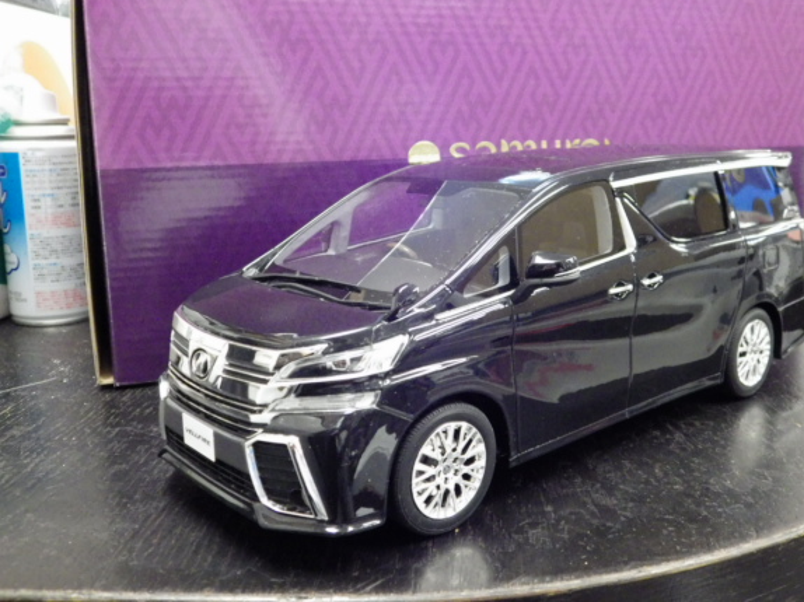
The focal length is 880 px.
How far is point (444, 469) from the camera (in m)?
0.24
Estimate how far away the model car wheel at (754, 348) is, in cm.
35.6
